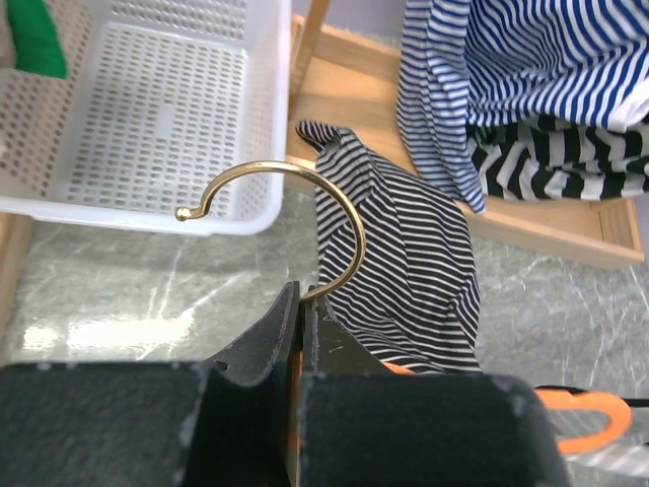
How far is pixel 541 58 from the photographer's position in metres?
0.371

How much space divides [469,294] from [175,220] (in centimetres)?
32.8

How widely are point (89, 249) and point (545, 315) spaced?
582 millimetres

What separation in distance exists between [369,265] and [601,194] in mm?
262

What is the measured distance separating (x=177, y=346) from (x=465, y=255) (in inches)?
13.32

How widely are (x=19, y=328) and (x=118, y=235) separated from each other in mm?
125

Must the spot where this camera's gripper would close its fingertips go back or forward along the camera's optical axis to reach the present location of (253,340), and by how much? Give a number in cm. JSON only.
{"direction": "back", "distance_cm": 5.9}

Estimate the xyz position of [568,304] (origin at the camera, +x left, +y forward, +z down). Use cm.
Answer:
(-35.5, 56.9, 8.5)

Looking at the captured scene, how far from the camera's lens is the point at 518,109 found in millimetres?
404

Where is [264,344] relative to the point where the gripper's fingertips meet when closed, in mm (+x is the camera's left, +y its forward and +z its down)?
(7, -61, 4)

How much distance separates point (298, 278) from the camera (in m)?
0.471

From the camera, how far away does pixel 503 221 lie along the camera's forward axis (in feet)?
1.698

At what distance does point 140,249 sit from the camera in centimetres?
43.2

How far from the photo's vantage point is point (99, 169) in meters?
0.441

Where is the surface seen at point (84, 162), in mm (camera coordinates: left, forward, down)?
(266, 439, -93)

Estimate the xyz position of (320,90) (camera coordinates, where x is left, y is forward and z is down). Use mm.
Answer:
(3, 563, -221)

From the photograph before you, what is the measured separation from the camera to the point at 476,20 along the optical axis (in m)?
0.387

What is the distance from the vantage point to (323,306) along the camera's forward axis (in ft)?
0.385

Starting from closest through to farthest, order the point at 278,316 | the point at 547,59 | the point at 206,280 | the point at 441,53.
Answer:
the point at 278,316, the point at 547,59, the point at 441,53, the point at 206,280

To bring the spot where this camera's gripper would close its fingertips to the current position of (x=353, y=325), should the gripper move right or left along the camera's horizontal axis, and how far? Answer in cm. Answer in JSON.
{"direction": "right", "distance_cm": 3.9}

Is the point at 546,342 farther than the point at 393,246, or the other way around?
the point at 546,342

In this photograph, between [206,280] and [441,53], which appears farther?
[206,280]

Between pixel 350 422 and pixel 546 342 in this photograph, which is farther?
pixel 546 342

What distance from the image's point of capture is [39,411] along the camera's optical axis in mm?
31

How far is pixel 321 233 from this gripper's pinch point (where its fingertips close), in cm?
31.6

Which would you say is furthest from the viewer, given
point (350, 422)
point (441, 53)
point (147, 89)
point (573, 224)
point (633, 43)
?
point (573, 224)

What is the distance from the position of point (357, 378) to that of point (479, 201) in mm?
504
